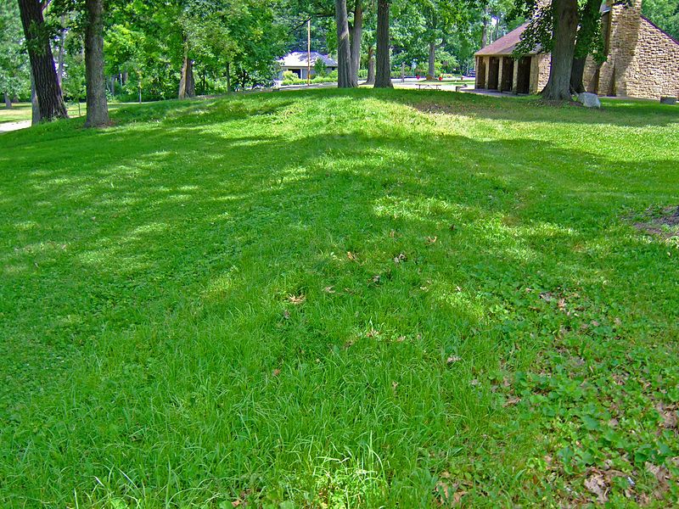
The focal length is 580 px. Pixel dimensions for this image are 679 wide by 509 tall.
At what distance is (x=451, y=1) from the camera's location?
949 inches

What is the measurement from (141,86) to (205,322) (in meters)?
38.1

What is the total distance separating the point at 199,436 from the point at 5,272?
158 inches

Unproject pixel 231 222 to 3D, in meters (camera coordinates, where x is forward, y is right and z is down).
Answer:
(7.07, -1.33, -0.39)

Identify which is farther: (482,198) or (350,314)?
(482,198)

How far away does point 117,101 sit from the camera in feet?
150

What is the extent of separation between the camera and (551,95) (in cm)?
2142

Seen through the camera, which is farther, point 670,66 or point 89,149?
point 670,66

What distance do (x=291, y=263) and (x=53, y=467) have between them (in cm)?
282

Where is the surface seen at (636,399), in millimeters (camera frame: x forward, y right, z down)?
(3277, 1684, 821)

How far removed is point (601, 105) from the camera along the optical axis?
838 inches

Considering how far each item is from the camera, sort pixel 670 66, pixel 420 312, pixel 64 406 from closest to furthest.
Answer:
pixel 64 406 < pixel 420 312 < pixel 670 66

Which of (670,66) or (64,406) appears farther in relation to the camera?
(670,66)

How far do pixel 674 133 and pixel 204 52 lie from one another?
74.4 ft

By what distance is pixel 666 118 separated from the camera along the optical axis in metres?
17.5

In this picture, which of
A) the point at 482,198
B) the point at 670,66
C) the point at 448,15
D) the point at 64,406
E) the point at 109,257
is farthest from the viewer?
the point at 670,66

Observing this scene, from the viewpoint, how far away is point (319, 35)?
69875 mm

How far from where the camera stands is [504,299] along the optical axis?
4570mm

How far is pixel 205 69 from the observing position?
36.3 metres

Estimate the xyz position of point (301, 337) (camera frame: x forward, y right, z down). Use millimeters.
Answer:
(4117, -269, 590)

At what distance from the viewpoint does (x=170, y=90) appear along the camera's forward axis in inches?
1640

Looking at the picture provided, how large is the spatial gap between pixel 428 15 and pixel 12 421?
99.1ft

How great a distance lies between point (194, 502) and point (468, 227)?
14.1ft
